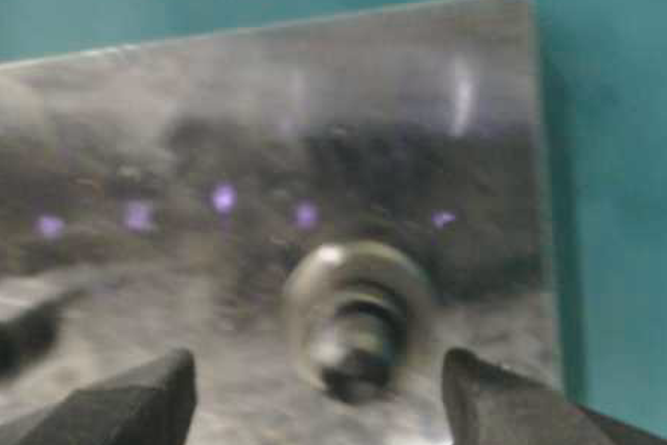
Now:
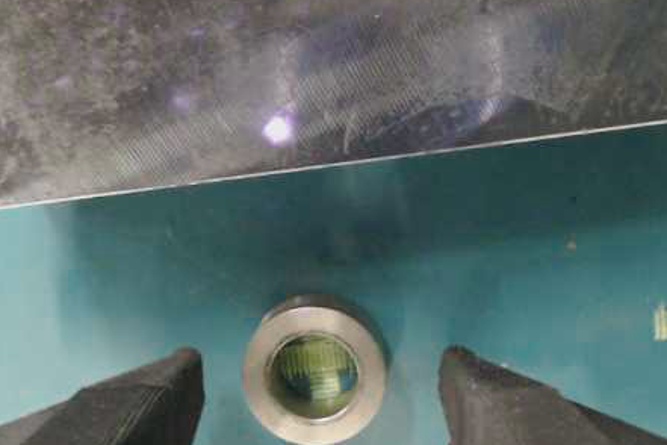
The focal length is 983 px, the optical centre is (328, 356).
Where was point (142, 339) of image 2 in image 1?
out of view
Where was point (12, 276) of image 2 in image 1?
out of view
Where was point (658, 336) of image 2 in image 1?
out of view
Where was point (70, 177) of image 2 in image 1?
out of view
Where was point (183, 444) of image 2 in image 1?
on the gripper
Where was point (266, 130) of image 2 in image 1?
out of view
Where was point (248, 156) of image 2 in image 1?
out of view
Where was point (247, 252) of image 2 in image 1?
out of view
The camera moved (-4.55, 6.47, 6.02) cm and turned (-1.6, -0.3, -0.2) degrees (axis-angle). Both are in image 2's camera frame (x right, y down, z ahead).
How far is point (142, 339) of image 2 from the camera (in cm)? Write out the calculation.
Same point in image 1: out of view, so can't triangulate
Estimated depth ≈ 17.7 cm
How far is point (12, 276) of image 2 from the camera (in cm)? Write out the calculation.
Same point in image 1: out of view, so can't triangulate
Estimated depth ≈ 17.5 cm
